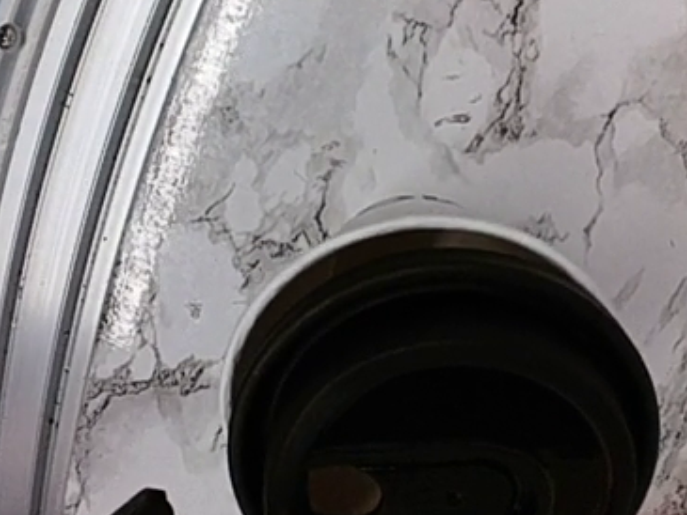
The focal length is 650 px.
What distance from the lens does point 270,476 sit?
0.355 ft

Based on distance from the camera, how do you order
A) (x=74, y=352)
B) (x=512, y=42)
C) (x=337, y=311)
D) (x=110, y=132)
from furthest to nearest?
(x=74, y=352)
(x=110, y=132)
(x=512, y=42)
(x=337, y=311)

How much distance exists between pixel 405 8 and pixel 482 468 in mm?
163

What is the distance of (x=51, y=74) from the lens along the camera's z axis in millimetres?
232

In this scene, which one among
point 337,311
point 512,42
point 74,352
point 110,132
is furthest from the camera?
point 74,352

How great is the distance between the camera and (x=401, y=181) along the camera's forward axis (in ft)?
0.75

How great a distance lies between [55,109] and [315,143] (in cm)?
10.6

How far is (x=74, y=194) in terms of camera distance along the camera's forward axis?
0.797 ft

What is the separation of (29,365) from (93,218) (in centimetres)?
7.7

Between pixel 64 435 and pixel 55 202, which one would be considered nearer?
pixel 55 202

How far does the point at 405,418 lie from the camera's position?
10.5 cm

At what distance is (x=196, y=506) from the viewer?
0.27 meters

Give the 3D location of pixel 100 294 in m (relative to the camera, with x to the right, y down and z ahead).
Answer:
(-0.098, 0.016, 0.251)

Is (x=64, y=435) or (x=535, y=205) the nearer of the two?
(x=535, y=205)

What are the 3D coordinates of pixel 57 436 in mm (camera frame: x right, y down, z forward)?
(-131, 82, 271)

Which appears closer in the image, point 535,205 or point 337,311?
point 337,311

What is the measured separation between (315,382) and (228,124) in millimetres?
146

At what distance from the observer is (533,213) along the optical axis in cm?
22.9

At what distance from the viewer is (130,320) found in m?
0.25

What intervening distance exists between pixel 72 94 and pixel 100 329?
94 mm

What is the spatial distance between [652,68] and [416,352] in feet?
0.57

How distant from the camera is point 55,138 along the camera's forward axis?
23.8 cm

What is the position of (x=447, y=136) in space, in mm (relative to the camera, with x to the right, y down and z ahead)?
(36, -43, 224)
